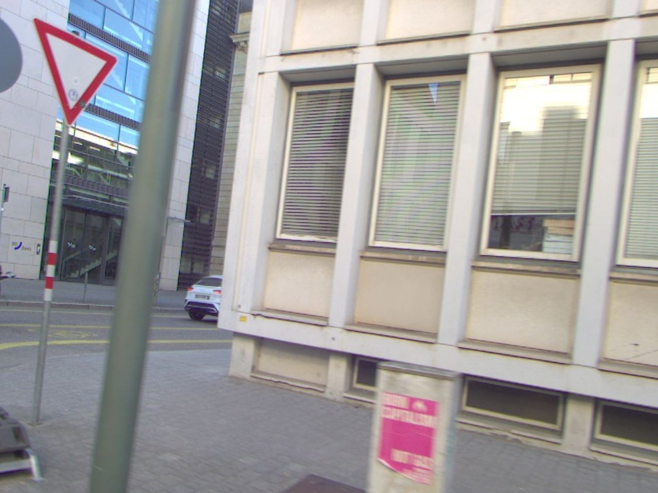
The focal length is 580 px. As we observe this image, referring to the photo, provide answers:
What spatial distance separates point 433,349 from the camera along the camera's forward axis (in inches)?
244

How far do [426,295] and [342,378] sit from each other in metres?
1.36

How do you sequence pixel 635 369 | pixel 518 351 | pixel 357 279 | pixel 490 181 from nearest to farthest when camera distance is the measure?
pixel 635 369 < pixel 518 351 < pixel 490 181 < pixel 357 279

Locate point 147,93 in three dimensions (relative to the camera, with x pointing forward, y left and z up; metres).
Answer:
(2.56, 0.81, 0.65)

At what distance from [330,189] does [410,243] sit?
4.13 feet

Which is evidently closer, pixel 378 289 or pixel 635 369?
pixel 635 369

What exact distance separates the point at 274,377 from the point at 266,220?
6.37 ft

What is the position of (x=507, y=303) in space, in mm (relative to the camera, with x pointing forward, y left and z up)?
(6214, -1869, -586)

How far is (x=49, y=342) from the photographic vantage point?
30.6 ft

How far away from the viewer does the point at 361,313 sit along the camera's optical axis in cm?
688

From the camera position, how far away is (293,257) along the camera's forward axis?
24.1 ft

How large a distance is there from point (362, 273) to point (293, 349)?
4.40ft

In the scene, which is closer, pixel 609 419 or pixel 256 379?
pixel 609 419

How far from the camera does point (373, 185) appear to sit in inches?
276

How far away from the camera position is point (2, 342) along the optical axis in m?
8.68

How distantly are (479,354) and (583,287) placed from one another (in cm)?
117

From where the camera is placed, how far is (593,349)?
561 centimetres

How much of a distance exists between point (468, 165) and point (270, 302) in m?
2.93

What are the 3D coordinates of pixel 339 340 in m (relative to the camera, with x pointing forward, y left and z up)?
(6.70, -0.11, -1.06)

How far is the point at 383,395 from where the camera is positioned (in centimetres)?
668

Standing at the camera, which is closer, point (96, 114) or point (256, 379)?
point (96, 114)

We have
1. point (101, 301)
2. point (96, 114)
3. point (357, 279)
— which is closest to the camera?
point (96, 114)

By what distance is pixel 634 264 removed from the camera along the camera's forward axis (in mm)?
5803
